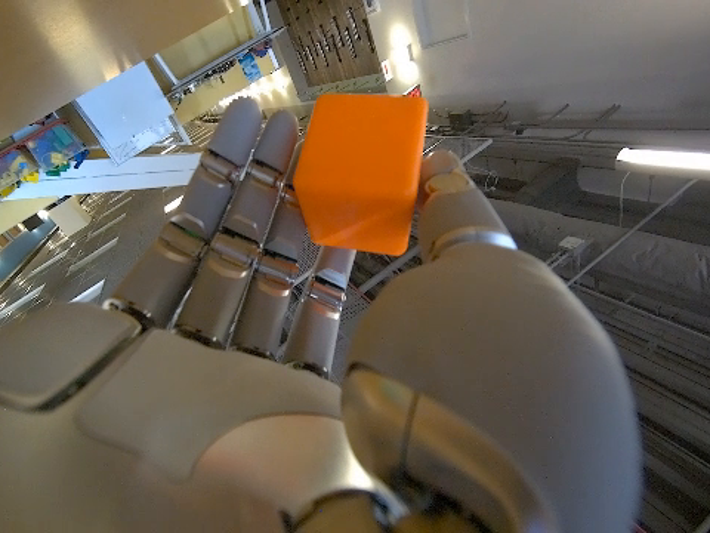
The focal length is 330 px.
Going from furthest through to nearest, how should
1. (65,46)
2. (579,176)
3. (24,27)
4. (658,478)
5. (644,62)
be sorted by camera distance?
(579,176) → (644,62) → (658,478) → (65,46) → (24,27)

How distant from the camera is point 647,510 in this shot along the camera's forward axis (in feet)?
7.65

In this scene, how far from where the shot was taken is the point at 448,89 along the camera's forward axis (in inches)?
199.07

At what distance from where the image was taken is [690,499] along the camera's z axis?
2.33m

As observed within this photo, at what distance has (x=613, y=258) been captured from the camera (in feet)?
8.42

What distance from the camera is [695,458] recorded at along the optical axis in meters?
2.45

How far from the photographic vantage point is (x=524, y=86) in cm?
435.4

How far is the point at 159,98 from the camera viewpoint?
12.206ft

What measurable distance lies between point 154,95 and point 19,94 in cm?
390.8

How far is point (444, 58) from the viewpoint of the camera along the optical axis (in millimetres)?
4806

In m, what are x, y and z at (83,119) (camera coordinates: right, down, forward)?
(-3.259, -1.639, 3.518)

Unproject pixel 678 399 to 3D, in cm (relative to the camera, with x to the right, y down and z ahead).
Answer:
(223.9, 87.1, 268.7)

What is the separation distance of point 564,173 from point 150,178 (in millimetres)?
5297

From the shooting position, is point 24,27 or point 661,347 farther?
point 661,347

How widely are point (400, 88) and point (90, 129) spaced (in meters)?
4.50

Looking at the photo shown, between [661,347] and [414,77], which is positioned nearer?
[661,347]

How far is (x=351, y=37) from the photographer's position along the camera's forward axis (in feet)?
20.43

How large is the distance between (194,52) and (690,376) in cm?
562.9

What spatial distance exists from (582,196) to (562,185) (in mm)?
348

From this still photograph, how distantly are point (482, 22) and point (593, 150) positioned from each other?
1.85 meters

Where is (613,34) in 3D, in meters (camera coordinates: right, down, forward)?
(2.350, -1.989, 3.519)

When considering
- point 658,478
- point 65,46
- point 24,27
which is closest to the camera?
point 24,27

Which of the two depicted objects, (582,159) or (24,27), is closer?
(24,27)
